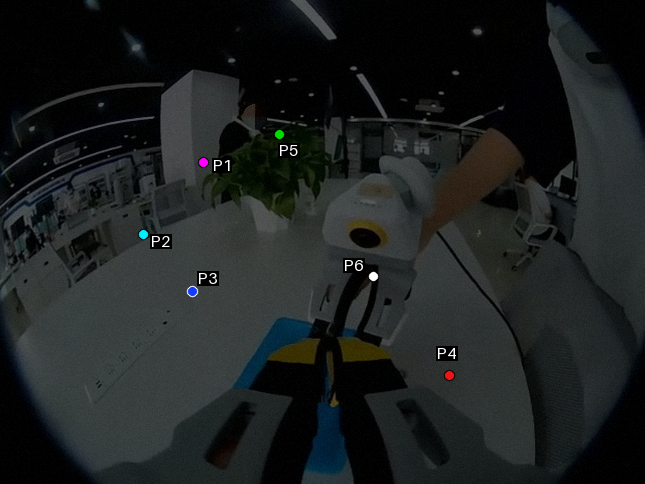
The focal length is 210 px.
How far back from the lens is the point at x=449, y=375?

20 cm

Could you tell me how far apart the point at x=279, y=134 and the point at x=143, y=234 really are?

231 cm

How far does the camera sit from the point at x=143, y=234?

178 cm

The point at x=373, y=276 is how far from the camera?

18 cm

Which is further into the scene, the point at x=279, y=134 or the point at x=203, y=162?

The point at x=203, y=162

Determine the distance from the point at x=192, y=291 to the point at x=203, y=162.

294 cm

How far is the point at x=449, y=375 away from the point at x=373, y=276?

18 cm

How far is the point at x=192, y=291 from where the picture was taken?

38 cm

